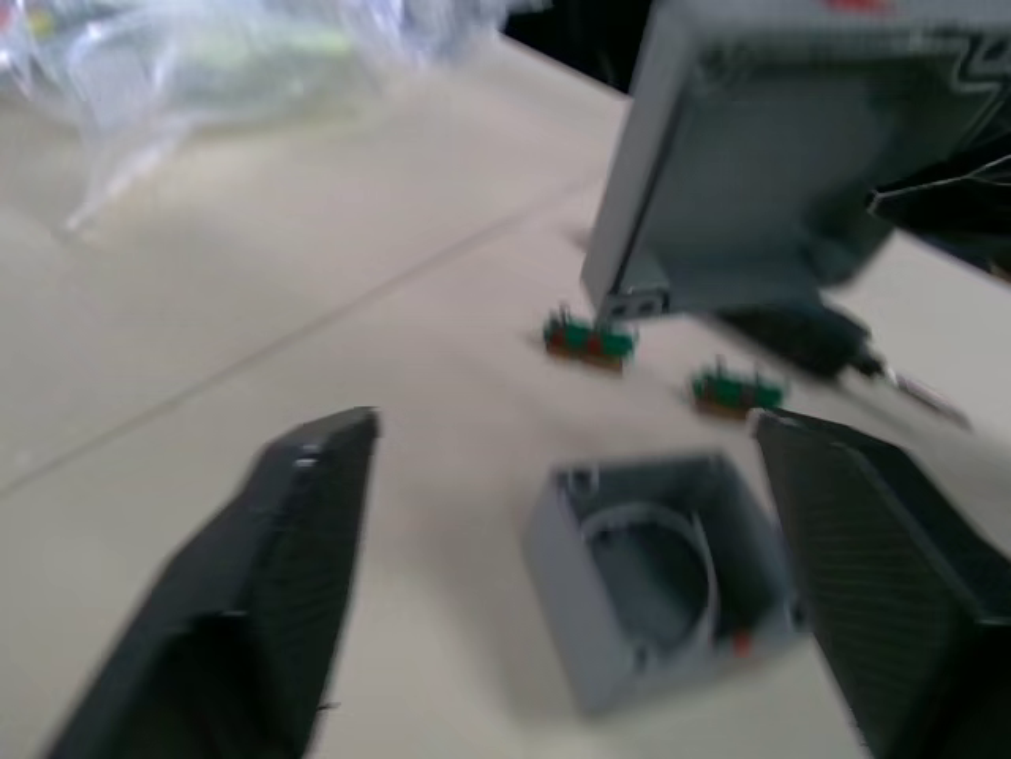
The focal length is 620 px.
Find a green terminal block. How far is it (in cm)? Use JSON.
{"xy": [605, 347], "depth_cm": 31.5}
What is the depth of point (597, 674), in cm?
18.6
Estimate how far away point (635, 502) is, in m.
0.228
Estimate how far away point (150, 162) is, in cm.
35.0
